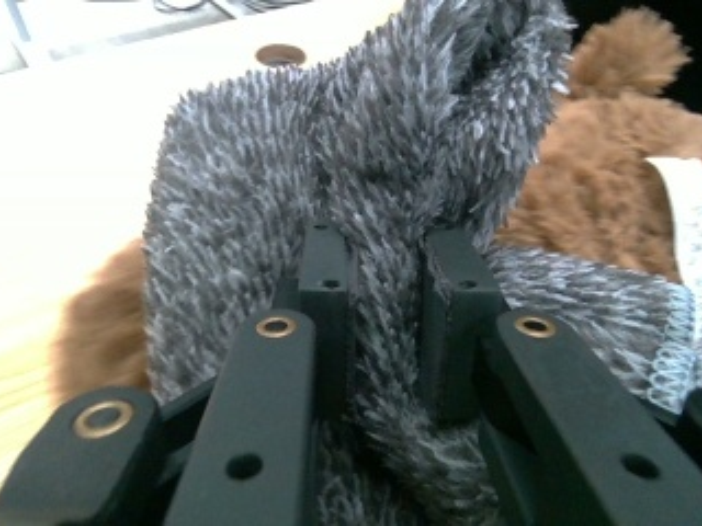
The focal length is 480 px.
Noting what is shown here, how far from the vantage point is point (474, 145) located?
0.352ft

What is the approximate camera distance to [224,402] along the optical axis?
2.39 inches

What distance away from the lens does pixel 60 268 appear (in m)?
0.258

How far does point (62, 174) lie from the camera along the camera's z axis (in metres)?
0.305

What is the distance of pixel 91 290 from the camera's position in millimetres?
251

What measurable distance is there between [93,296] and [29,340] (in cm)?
3.5

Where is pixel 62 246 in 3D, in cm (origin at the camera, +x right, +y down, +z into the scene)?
(-16.5, -0.9, 26.8)

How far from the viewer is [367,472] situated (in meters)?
0.094

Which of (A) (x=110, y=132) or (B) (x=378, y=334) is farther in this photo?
(A) (x=110, y=132)

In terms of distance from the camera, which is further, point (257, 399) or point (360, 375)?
point (360, 375)

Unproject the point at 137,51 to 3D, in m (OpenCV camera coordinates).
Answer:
(-0.190, -0.188, 0.416)

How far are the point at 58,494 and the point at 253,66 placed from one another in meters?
0.424

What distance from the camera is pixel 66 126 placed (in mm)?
338

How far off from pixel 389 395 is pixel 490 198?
52 millimetres

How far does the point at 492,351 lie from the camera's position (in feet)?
0.252

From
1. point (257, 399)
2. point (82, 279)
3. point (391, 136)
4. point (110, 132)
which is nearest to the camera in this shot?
point (257, 399)

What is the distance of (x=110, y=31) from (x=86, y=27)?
0.291 ft
